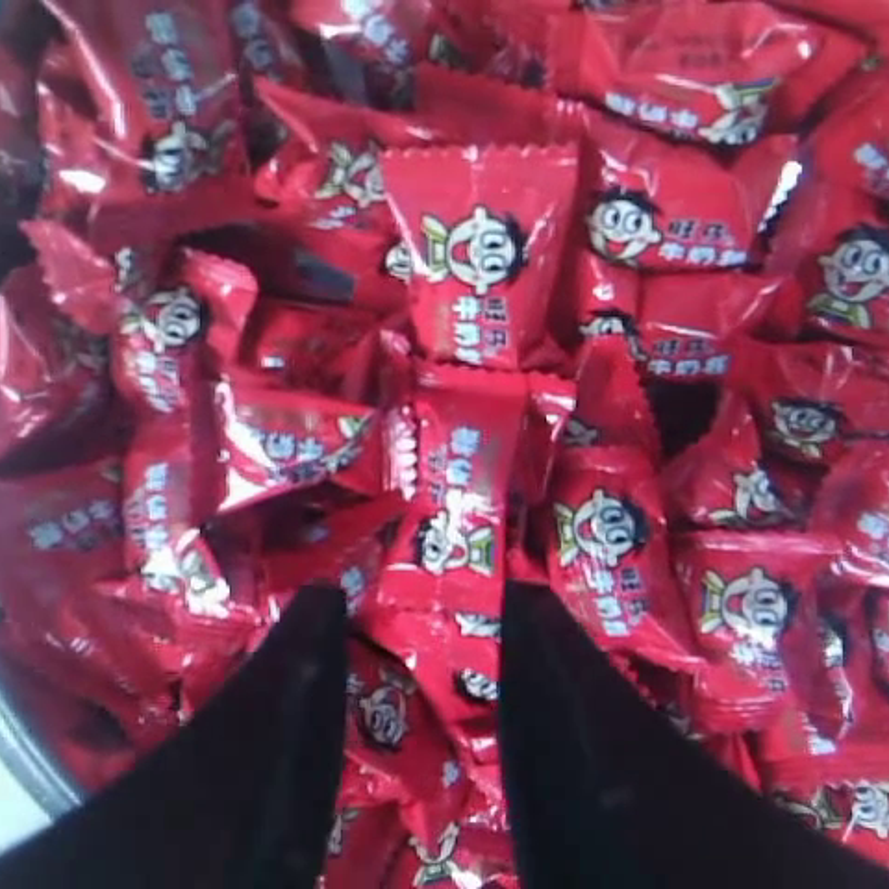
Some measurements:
How should the gripper move laterally to line up with the red candies located at (710, 334): to the right or to the left?
Right

Will the fingertips go beyond the red candies located at (710, 334) if the gripper is pushed forward 8 centimetres?
Yes

